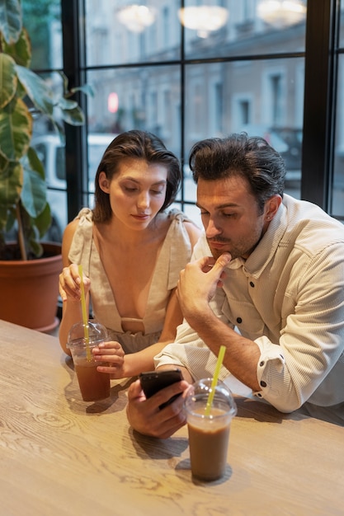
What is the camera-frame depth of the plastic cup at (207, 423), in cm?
119.9
